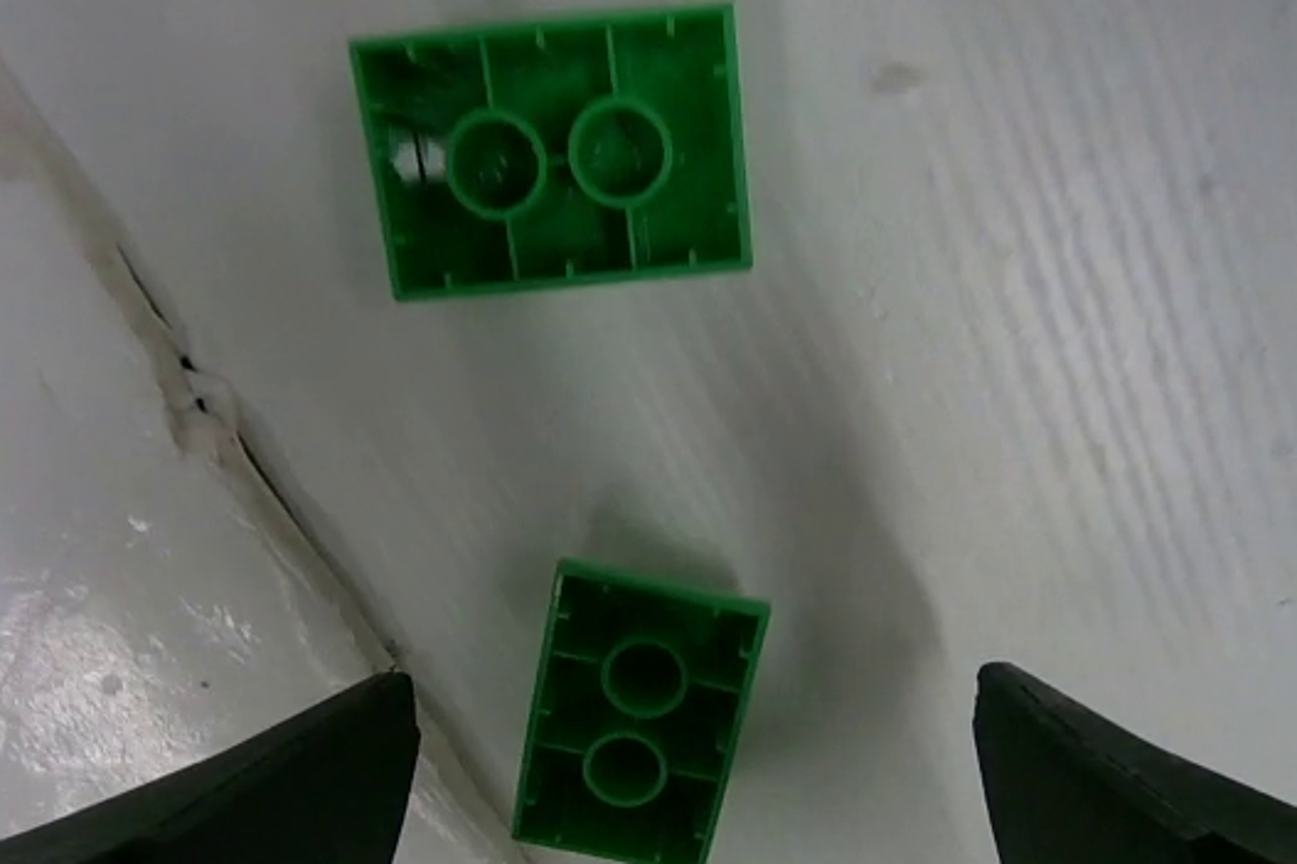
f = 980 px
**Question:** What is the true length of the green lego at (567, 151), not its size in pixels? A rough figure will do. Reply in plain English.
**Answer:** I make the green lego at (567, 151) about 0.05 meters.

